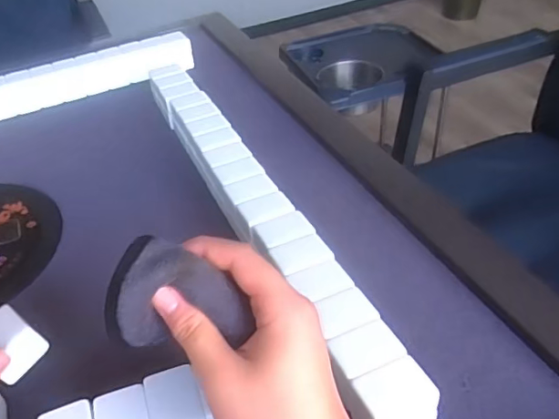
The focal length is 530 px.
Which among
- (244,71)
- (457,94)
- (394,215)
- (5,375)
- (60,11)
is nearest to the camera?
(5,375)

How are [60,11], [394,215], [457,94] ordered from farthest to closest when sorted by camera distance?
[457,94], [60,11], [394,215]

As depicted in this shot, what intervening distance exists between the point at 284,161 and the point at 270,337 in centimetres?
37.9

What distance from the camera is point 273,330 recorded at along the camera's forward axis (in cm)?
26.9

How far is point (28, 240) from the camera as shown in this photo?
552 mm

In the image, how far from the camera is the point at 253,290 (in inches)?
11.01

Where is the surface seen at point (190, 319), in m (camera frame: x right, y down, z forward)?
(-0.047, 0.058, 0.280)

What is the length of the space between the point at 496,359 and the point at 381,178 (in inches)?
9.03

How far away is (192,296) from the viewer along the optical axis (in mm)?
276

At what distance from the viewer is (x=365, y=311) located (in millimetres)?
401

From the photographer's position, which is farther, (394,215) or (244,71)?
(244,71)

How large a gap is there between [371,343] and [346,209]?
0.200m

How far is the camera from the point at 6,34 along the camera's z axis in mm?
1434

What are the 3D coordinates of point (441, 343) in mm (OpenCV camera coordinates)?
(129, 107, 432)

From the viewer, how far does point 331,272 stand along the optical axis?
43.2cm

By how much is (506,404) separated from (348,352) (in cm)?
12.2

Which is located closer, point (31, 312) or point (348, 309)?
point (348, 309)

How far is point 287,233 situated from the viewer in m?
0.471

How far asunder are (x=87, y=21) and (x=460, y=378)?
1.434m

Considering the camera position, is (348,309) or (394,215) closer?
(348,309)

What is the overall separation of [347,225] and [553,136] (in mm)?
778

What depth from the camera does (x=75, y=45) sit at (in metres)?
1.508

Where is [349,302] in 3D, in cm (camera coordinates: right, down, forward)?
(5.3, 7.1, 40.6)
